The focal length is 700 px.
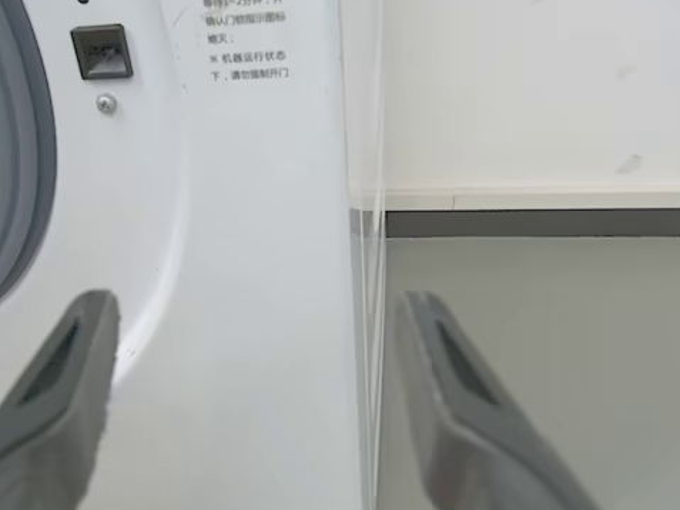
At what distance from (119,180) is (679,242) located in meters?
0.830

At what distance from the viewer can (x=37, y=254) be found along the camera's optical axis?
1.121 ft

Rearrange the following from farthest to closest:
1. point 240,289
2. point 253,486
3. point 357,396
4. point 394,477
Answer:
point 394,477, point 253,486, point 357,396, point 240,289

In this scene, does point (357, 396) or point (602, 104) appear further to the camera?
point (602, 104)

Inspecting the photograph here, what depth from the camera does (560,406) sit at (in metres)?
0.743

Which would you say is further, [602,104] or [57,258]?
[602,104]

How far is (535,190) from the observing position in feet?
3.063

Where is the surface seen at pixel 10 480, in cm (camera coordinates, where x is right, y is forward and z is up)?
(-3.6, 7.2, -2.5)

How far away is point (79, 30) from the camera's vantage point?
0.270 meters

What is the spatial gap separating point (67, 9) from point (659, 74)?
744 mm

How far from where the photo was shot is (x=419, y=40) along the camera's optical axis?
84.4cm

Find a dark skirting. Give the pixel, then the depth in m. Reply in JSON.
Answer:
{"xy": [663, 220], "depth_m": 0.944}

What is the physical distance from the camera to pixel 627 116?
873 millimetres

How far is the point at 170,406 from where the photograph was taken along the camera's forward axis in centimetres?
36.9

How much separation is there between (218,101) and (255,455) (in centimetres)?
21.0

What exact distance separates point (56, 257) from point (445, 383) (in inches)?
11.65

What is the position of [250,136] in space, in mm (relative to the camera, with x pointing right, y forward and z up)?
(-36, 272, 47)

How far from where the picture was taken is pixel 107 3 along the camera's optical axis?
26.6 centimetres
